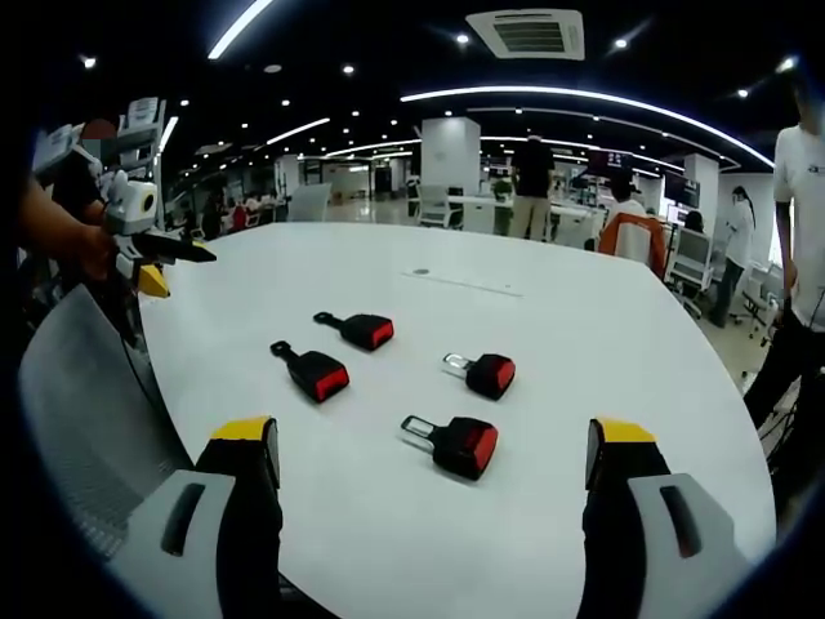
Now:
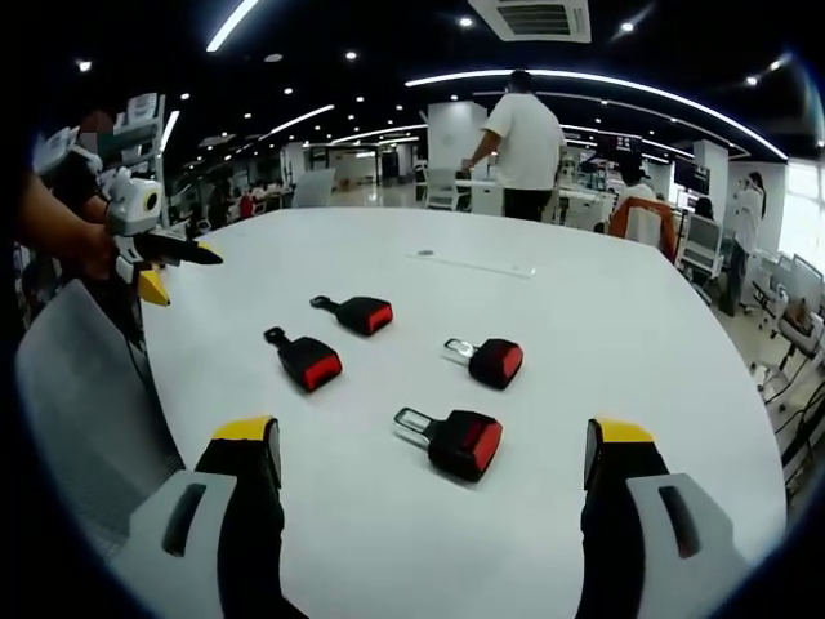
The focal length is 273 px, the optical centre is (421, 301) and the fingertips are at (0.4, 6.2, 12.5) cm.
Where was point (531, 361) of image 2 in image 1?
[524, 374]
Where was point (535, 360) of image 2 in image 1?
[528, 373]
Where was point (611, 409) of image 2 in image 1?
[608, 412]
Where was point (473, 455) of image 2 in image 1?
[474, 455]
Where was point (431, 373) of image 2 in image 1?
[431, 385]
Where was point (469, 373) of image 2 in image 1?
[467, 385]
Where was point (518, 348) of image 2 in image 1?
[511, 363]
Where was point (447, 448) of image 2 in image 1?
[450, 450]
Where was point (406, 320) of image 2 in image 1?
[407, 336]
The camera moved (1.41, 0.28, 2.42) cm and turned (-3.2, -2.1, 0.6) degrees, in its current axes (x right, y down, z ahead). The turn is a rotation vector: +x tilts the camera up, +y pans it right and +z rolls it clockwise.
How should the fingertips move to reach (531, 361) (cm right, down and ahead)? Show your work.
Match in image 1: (524, 374)
Lens distortion: small
Corrected for the turn = (524, 374) rotated by (3.2, 2.1, -0.6) degrees = (535, 358)
Parallax in x = 535 - 531 = 4 px, too small to triangulate
Depth ≈ 29.9 cm
Right of the camera ≈ 13.0 cm
Down from the camera ≈ 7.1 cm
Offset = (right, down, depth) - fingertips = (13.0, 7.1, 29.9) - (0.4, 6.2, 12.5) = (12.6, 0.9, 17.4) cm
Between the fingers? no
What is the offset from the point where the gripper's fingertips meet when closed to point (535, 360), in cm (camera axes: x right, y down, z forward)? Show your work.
Match in image 1: (528, 373)
Lens distortion: small
Corrected for the turn = (528, 373) rotated by (3.2, 2.1, -0.6) degrees = (539, 357)
Parallax in x = 539 - 535 = 4 px, too small to triangulate
Depth ≈ 30.1 cm
Right of the camera ≈ 13.6 cm
Down from the camera ≈ 7.0 cm
Offset = (right, down, depth) - fingertips = (13.6, 7.0, 30.1) - (0.4, 6.2, 12.5) = (13.2, 0.8, 17.6) cm
Between the fingers? no
